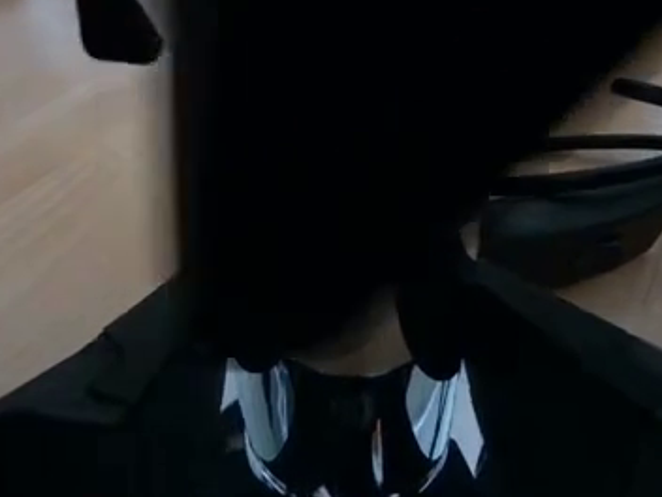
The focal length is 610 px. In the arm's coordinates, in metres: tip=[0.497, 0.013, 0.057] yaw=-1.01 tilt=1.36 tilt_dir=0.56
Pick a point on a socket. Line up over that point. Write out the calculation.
Socket: pixel (346, 424)
Where the gripper would land: (326, 458)
Offset right in the image: about 0.000 m
Offset up in the image: about -0.020 m (measured parallel to the ground, though from here the point appears above the landing spot)
Image right, in the arm's axes = (cos(yaw), sin(yaw)) = (cos(-1.01), sin(-1.01)) = (0.532, -0.847)
Image up, in the arm's axes = (-sin(yaw), cos(yaw)) = (0.847, 0.532)
Move = offset right * image right + offset up * image up = 0.000 * (0.532, -0.847) + (-0.020) * (0.847, 0.532) = (-0.017, -0.011) m
Goal = tip + move = (0.497, 0.013) + (-0.017, -0.011) = (0.480, 0.002) m
Distance to move = sqrt((-0.017)^2 + (-0.011)^2) = 0.02025 m
Already lined up (within 0.02 m)? 0.02025 >= 0.02, so no
